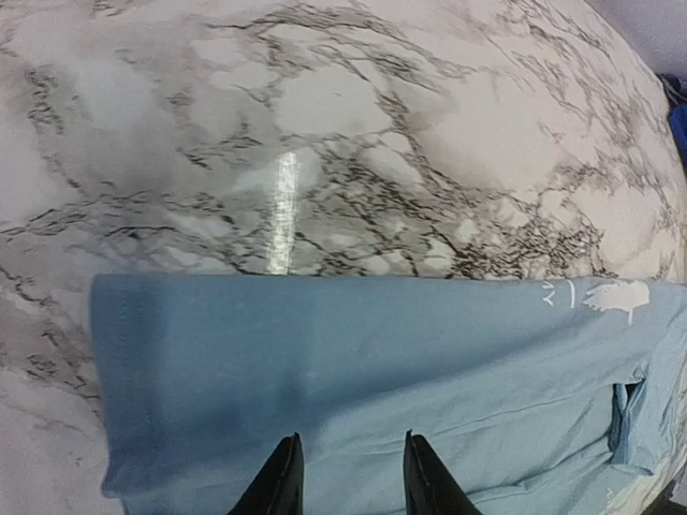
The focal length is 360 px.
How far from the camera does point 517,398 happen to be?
0.196m

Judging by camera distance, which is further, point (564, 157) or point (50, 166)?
point (564, 157)

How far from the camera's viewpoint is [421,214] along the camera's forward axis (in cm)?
18.0

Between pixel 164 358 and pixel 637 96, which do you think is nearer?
pixel 164 358

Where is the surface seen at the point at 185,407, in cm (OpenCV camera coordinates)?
(-6.9, 5.9, 13.3)

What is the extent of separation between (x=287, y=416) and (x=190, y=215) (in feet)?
0.314

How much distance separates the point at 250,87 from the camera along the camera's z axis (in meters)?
0.146

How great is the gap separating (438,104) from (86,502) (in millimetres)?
275

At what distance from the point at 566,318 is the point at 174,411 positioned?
0.760 ft

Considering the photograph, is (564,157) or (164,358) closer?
(164,358)

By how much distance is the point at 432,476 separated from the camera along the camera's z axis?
6.9 centimetres

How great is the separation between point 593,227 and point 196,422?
30.0 centimetres

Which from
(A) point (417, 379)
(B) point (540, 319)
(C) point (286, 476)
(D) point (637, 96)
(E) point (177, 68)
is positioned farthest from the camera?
(D) point (637, 96)

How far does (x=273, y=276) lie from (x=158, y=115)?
87 mm

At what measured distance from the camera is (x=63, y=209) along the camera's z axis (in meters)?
0.115

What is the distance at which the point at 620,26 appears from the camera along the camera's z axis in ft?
1.031

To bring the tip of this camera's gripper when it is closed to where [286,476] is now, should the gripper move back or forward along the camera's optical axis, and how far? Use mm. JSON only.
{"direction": "back", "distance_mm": 21}

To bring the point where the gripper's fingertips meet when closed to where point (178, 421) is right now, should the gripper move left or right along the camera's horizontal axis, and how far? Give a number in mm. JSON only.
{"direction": "left", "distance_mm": 73}

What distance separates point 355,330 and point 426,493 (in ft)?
0.331

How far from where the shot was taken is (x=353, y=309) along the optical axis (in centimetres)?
16.3

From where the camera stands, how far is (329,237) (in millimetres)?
161

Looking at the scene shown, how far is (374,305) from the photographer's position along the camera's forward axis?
0.166 metres

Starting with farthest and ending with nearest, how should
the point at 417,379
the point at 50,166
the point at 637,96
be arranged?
the point at 637,96 → the point at 417,379 → the point at 50,166

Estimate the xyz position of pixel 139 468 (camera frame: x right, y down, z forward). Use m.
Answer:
(-0.093, 0.089, 0.123)

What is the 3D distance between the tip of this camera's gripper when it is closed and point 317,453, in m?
0.072

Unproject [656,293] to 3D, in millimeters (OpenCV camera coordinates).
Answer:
(301, 28, 268)

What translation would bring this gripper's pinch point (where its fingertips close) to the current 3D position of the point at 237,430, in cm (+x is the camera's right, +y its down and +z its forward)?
(-5.0, 1.9, 4.8)
